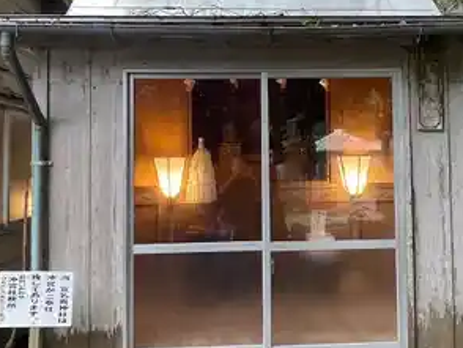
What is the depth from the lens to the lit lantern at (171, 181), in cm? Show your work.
Edge pixels: (169, 157), (169, 199)
Real size across the line of sight ≈ 33.9 cm
Size in the image = 199 − 157 = 42 px
Focal length ≈ 600 px
Depth = focal length × real size / size in the image = 600 × 33.9 / 42 = 484.3 cm
